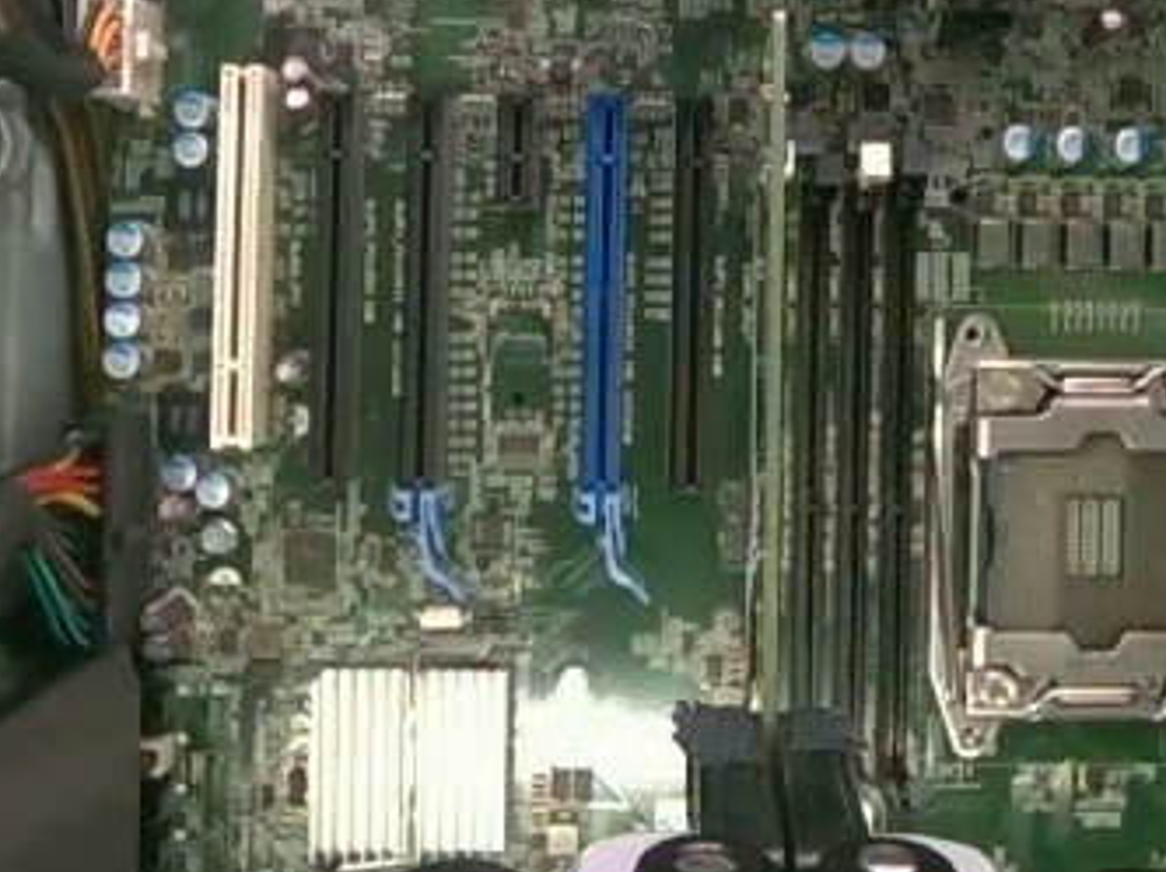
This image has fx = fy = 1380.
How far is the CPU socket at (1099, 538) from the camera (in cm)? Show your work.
Physical size ≈ 8.3 cm
Endpoints: (1099, 362), (1099, 719)
Size in the image = 719 - 362 = 357 px
Depth = focal length * physical size / size in the image = 1380 * 8.3 / 357 = 32.1 cm
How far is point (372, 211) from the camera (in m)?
0.319
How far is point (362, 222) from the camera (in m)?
0.317
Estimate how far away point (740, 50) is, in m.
0.325
